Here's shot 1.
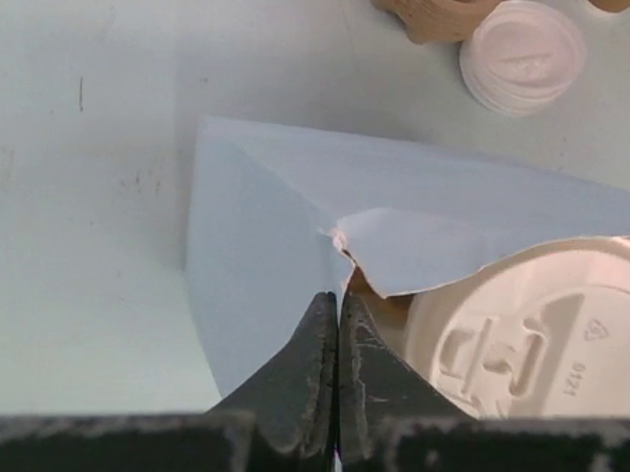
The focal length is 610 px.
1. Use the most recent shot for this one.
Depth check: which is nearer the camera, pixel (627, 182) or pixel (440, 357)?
It's pixel (440, 357).
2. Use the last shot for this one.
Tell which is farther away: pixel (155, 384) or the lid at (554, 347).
Pixel (155, 384) sits farther back.
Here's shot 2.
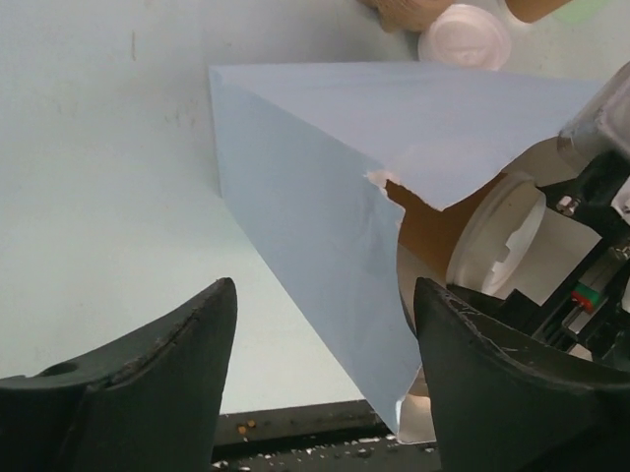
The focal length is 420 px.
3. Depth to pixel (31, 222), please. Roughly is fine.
0.33 m from the camera.
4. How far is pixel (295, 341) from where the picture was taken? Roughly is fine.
Depth: 0.38 m.
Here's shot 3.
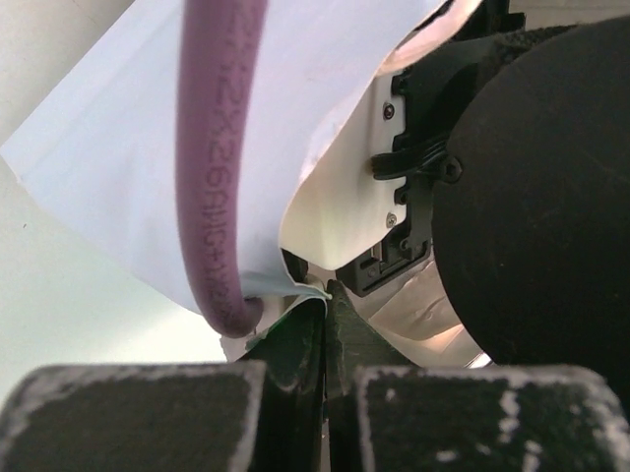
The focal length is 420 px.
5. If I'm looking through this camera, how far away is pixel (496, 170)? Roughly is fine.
Somewhere near 0.10 m.
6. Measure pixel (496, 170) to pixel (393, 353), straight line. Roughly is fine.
~0.05 m
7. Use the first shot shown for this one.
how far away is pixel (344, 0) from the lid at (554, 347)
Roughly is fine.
approx 0.40 m
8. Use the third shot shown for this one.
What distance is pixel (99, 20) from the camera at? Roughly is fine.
Looks like 0.36 m.
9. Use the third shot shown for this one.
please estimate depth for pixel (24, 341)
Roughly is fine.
Depth: 0.30 m.
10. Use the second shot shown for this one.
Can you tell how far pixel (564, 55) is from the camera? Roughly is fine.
Maybe 0.57 m.
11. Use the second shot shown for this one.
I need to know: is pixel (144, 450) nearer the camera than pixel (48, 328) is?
yes
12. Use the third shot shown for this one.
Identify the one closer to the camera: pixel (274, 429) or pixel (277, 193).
Closer: pixel (274, 429)
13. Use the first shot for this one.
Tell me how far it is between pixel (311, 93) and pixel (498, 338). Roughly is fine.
~0.33 m
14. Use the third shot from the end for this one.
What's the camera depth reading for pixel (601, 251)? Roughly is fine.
The camera is 0.16 m from pixel (601, 251).
